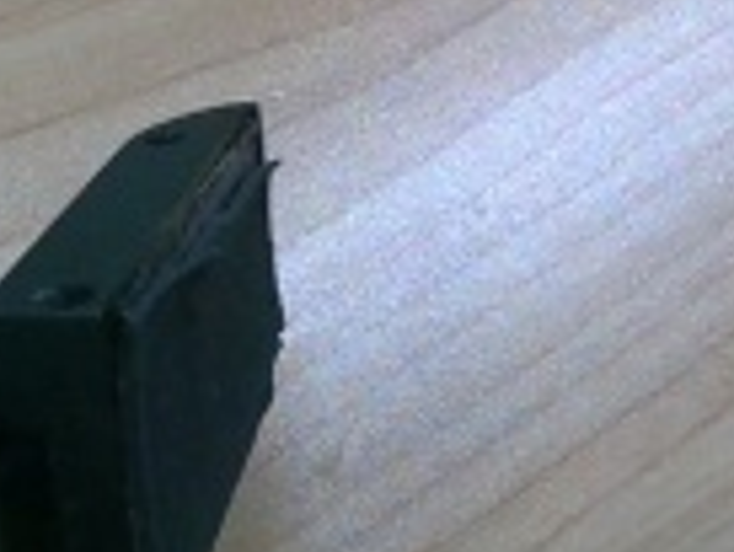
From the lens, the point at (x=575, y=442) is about 13.4 centimetres away.
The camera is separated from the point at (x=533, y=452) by 13.3 centimetres.
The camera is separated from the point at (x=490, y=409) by 13.4 centimetres.
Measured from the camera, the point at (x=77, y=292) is 7.8 centimetres away.
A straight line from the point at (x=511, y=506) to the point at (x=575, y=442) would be 1.1 centimetres long.
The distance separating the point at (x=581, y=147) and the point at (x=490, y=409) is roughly 3.6 centimetres.
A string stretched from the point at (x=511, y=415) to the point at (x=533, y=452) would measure 0.5 centimetres.
